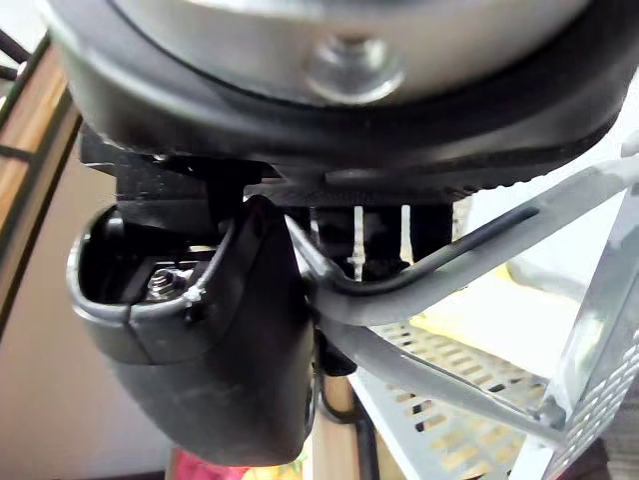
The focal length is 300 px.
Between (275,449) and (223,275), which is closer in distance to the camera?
(223,275)

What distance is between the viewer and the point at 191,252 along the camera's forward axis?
64 millimetres

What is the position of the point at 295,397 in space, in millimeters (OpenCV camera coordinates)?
(-8, 39, 76)

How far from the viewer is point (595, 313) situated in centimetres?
13.7

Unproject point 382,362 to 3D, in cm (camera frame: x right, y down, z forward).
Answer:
(1.7, 3.5, 8.9)

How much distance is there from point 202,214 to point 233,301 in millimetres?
19

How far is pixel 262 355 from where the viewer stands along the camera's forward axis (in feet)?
0.203

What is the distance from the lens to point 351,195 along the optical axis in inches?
3.34

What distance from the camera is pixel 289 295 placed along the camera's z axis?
73mm

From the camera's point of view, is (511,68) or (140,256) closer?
(511,68)

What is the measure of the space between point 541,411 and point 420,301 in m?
0.145

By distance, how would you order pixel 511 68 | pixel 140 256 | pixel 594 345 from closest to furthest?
pixel 511 68, pixel 140 256, pixel 594 345

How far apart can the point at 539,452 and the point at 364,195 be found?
0.194 m

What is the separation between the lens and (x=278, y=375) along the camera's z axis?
6.7 cm

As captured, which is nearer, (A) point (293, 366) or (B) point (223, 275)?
(B) point (223, 275)

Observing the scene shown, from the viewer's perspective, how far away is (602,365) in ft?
0.482

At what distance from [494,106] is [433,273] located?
42mm

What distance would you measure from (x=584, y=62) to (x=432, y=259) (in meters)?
0.049

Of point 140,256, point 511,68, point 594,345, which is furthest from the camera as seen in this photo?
point 594,345

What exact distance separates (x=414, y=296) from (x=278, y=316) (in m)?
0.034

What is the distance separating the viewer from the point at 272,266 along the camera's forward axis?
66mm

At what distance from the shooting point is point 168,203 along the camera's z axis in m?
0.060

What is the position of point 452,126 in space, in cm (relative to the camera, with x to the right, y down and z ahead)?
(2.0, -1.9, 4.8)
